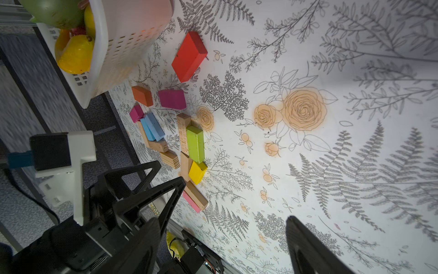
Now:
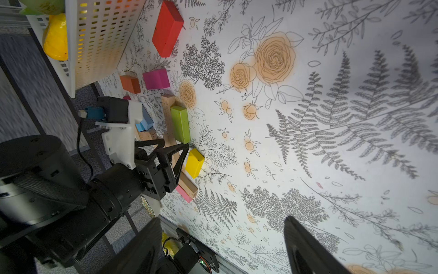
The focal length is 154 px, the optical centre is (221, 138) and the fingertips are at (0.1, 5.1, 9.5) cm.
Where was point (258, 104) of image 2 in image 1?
[282, 145]
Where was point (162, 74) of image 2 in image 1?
[179, 95]
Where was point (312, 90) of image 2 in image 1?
[341, 146]
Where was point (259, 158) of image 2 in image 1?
[277, 190]
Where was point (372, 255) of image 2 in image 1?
out of view
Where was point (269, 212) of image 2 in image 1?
[282, 238]
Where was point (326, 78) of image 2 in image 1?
[357, 139]
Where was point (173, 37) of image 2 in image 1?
[195, 66]
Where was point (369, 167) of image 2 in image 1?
[391, 223]
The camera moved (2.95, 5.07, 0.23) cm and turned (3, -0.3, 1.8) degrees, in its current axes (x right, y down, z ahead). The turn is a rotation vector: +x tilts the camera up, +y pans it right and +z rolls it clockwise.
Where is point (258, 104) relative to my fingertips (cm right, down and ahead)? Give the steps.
Same point in image 1: (282, 145)
Lens distortion: small
Without the rotation = (282, 145) rotated by (-3, 0.3, -1.8) degrees = (283, 151)
Disparity in y = 151 - 104 = 47 px
Pixels from centre = 151 - 138 = 13 px
Depth = (focal length × move down - pixels from centre × move ahead) / disparity = (154 × 5.07 - 13 × 0.23) / 47 = (780.78 - 2.99) / 47 = 777.79 / 47 = 16.5 cm
Right of the camera ≈ 4.1 cm
Down from the camera ≈ -3.4 cm
Offset = (right, down, depth) - fingertips = (4.1, -3.4, 16.5) - (0.1, 5.1, 9.5) = (4.0, -8.5, 7.0) cm
Between the fingers? no
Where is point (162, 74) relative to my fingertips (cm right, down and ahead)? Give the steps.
Same point in image 1: (179, 95)
Lens distortion: small
Without the rotation = (179, 95) rotated by (-3, 0.3, -1.8) degrees = (179, 105)
Disparity in y = 105 - 74 = 31 px
Pixels from centre = 105 - 138 = -33 px
Depth = (focal length × move down - pixels from centre × move ahead) / disparity = (154 × 5.07 - (-33) × 0.23) / 31 = (780.78 - (-7.59)) / 31 = 788.37 / 31 = 25.4 cm
Right of the camera ≈ -9.7 cm
Down from the camera ≈ -9.9 cm
Offset = (right, down, depth) - fingertips = (-9.7, -9.9, 25.4) - (0.1, 5.1, 9.5) = (-9.8, -15.0, 15.9) cm
Between the fingers? no
